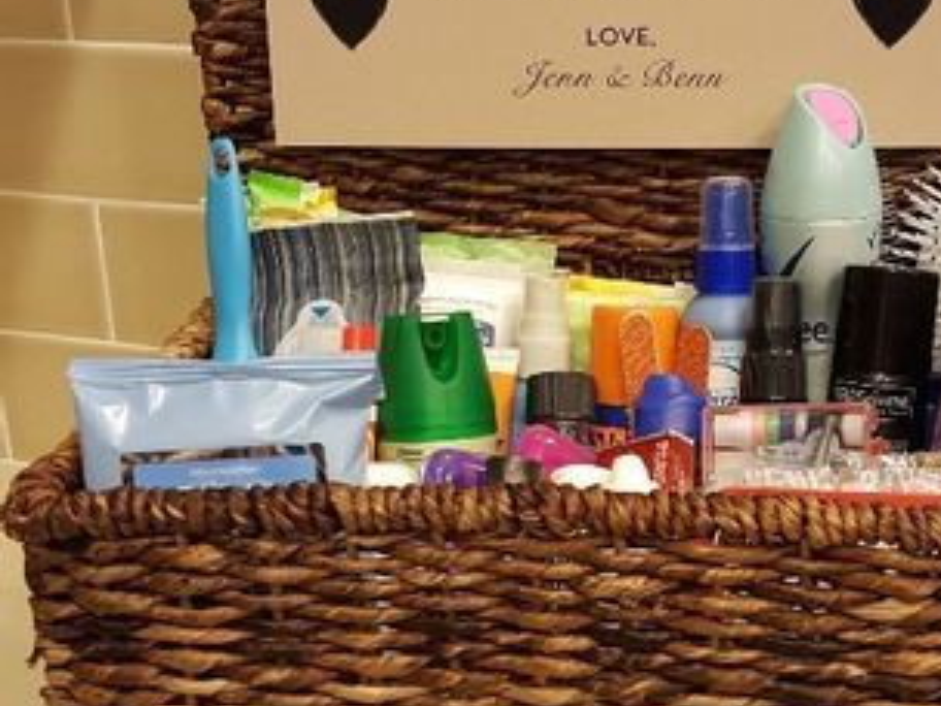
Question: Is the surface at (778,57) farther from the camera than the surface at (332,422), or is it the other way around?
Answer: The surface at (778,57)

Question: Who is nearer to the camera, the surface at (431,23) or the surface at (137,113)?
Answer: The surface at (431,23)

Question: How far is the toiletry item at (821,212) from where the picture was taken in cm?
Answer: 72.2 centimeters

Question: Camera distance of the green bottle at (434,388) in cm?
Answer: 67.8 centimeters

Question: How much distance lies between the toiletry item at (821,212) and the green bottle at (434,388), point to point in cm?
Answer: 15.0 centimeters

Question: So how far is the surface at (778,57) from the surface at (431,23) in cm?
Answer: 13.0 centimeters

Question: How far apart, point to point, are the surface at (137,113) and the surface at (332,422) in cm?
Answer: 33.7 centimeters

